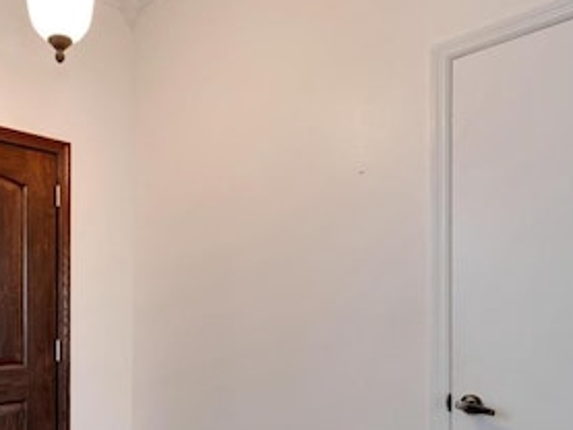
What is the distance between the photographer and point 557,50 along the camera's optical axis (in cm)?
192

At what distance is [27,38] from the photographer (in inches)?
106

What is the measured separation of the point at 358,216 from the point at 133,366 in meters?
1.59

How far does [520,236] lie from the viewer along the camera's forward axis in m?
1.88

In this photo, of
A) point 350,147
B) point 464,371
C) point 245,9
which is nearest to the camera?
point 464,371

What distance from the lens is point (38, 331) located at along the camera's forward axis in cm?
252

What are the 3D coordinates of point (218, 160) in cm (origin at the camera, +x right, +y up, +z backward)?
(-35, 25, -271)

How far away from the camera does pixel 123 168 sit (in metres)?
3.10

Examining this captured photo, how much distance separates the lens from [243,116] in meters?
2.64

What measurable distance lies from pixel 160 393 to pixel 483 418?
5.35 ft

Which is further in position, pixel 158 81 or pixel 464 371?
pixel 158 81

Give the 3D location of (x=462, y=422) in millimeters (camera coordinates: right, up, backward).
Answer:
(562, -696, -1899)

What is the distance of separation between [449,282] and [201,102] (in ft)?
4.94

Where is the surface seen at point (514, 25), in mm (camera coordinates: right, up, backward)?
(656, 554, -1989)

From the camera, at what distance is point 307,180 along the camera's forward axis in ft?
7.81

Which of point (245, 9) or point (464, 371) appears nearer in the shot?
point (464, 371)

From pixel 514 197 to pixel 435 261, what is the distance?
297 mm

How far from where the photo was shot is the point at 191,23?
295 centimetres

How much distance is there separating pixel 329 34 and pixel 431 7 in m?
0.39

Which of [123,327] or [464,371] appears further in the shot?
[123,327]

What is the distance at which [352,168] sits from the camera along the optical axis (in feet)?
7.43

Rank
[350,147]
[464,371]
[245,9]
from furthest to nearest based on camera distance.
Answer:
[245,9]
[350,147]
[464,371]

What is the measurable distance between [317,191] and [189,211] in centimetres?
77
